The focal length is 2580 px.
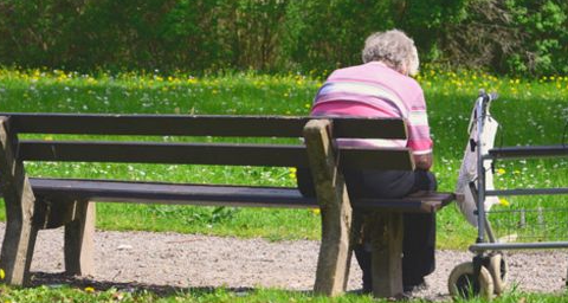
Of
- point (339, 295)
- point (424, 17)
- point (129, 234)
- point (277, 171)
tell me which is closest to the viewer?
point (339, 295)

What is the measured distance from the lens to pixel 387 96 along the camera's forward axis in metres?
11.9

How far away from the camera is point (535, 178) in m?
18.7

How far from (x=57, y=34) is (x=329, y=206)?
96.9 feet

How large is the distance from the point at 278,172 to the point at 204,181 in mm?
1106

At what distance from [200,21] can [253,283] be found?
25.9 metres

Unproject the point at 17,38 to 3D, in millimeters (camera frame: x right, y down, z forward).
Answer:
(-4275, -1811, 41372)

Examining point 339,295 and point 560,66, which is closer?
point 339,295

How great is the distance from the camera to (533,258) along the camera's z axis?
48.4 feet

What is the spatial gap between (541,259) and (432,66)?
23350 mm

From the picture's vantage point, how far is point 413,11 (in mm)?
37639

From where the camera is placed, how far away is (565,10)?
3862cm

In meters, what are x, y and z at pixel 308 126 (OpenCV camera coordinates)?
(0.10, -0.11, 10.98)

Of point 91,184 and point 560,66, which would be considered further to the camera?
point 560,66

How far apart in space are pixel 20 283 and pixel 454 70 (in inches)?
1031

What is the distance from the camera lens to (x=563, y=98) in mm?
30194

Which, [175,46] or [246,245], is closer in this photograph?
[246,245]

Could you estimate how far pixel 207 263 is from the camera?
1450 centimetres

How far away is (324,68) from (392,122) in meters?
28.2

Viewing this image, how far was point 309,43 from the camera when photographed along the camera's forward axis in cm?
3915

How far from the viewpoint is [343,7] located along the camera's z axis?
38.2 meters

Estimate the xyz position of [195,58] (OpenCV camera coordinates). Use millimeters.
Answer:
(-1342, -1414, 39289)

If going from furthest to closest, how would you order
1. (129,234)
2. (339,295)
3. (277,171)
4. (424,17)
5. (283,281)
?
(424,17), (277,171), (129,234), (283,281), (339,295)
